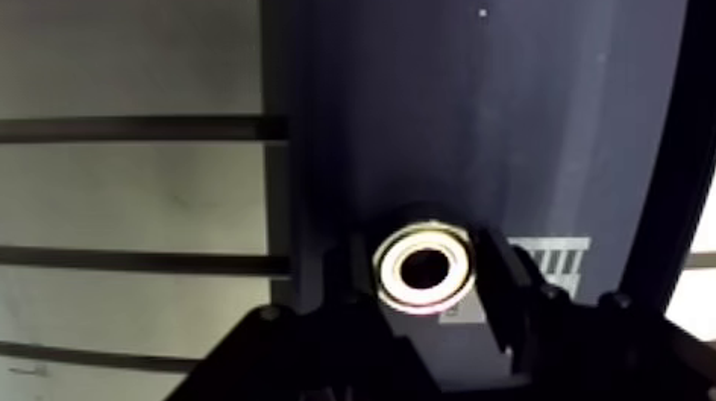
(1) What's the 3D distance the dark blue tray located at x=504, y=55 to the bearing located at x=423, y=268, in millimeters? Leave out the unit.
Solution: 70
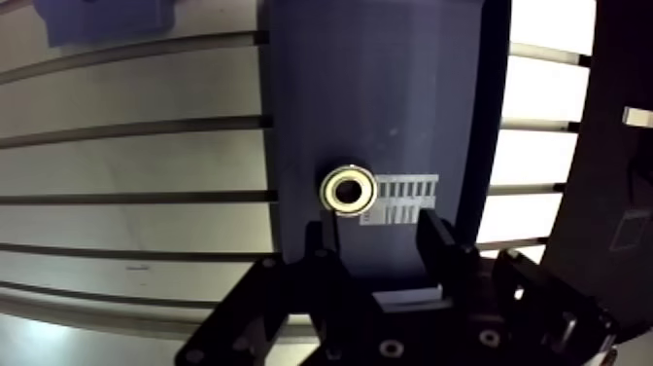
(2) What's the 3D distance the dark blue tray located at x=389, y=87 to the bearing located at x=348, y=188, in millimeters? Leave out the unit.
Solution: 66
